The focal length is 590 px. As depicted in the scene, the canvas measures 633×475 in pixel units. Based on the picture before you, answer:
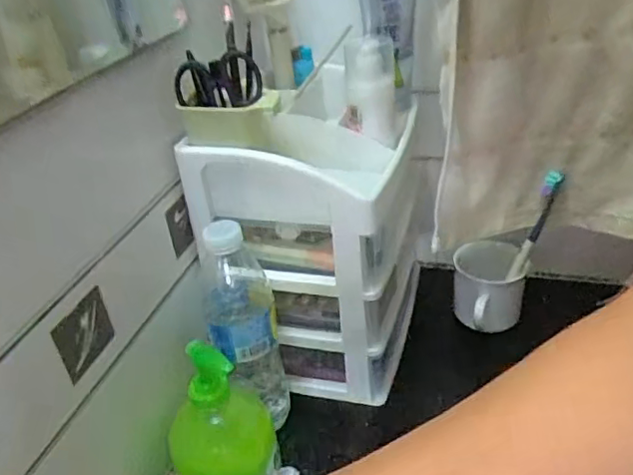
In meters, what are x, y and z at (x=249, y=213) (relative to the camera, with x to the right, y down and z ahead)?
(-0.058, -0.021, 0.505)

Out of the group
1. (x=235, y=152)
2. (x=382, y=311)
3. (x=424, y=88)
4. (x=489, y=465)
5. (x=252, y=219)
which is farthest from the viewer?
(x=424, y=88)

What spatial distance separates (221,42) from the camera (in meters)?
0.552

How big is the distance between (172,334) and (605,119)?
1.395 feet

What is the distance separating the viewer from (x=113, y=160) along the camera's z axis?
503mm

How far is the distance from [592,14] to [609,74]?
5.1 cm

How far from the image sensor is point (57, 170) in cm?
51.4

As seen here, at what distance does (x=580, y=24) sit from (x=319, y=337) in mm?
345

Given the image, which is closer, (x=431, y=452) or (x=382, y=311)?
(x=431, y=452)

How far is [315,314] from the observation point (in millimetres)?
583

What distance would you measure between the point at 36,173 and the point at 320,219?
0.256 meters

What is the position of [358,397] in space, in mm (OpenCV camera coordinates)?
(42, 158, 579)

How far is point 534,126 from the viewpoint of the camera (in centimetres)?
52.2

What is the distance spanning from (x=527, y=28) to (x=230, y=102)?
0.807 ft

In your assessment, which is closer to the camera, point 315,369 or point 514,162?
point 514,162

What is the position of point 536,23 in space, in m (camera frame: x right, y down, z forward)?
(0.174, -0.169, 0.462)

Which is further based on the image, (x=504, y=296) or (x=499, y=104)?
(x=504, y=296)

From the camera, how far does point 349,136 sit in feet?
1.809

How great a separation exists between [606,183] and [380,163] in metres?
0.202

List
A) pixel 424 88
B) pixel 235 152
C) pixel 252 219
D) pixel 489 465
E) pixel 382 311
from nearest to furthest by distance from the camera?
pixel 489 465 < pixel 235 152 < pixel 252 219 < pixel 382 311 < pixel 424 88

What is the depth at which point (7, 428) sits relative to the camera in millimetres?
476

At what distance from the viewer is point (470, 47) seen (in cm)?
46.8

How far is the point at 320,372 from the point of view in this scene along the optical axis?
61.2cm
